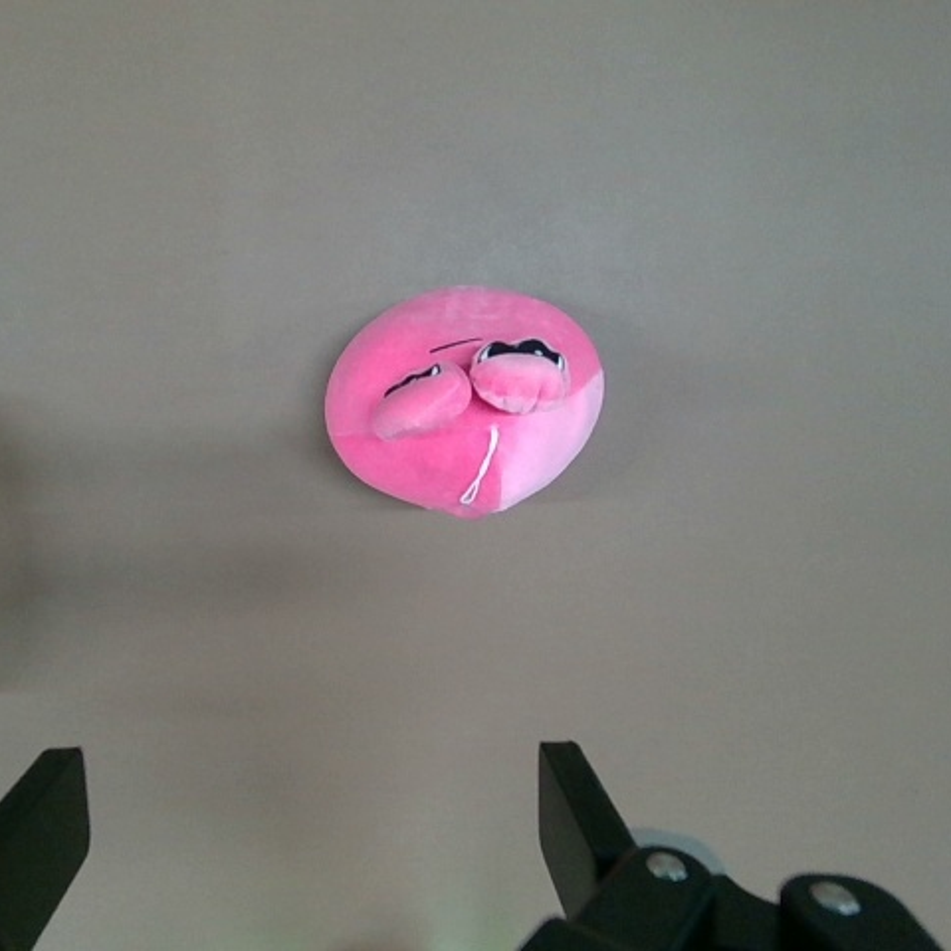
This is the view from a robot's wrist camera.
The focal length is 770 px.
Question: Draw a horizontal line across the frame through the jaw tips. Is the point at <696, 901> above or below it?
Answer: below

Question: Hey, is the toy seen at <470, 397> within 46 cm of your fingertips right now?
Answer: yes

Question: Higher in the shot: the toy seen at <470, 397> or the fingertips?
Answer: the toy seen at <470, 397>

